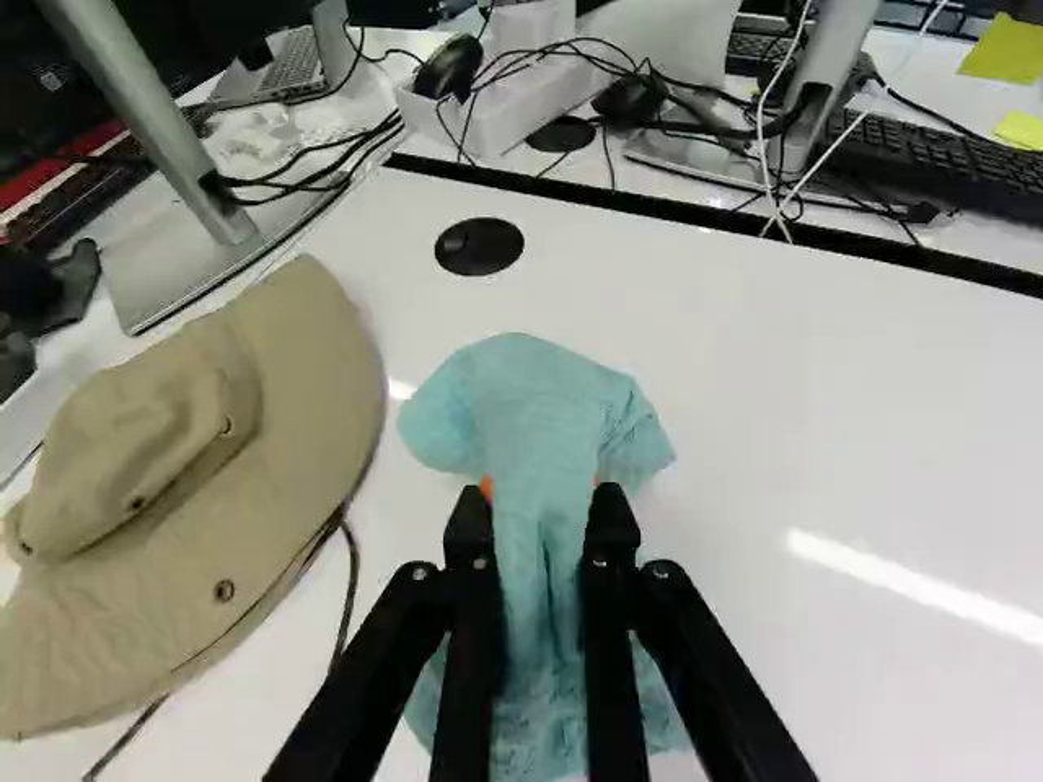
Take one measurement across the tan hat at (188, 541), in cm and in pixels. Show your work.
True size ≈ 17.1 cm
Endpoints: (95, 377), (243, 637)
Apparent size = √((243 − 95)² + (637 − 377)²) = 299 px
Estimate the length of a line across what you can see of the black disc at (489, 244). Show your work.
True size ≈ 8.6 cm
Endpoints: (435, 251), (524, 241)
Apparent size = √((524 − 435)² + (251 − 241)²) = 90 px
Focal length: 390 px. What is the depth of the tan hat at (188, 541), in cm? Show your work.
Depth = focal length × true size ÷ apparent size = 390 × 17.1 ÷ 299 = 22.3 cm
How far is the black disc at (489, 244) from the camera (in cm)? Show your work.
Depth = focal length × true size ÷ apparent size = 390 × 8.6 ÷ 90 = 37.3 cm
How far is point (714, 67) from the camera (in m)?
0.456
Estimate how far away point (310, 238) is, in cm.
39.3
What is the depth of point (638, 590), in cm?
12.3
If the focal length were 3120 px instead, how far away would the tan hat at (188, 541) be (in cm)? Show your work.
Depth = focal length × true size ÷ apparent size = 3120 × 17.1 ÷ 299 = 178.4 cm
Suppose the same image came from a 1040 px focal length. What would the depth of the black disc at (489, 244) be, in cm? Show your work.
Depth = focal length × true size ÷ apparent size = 1040 × 8.6 ÷ 90 = 99.4 cm
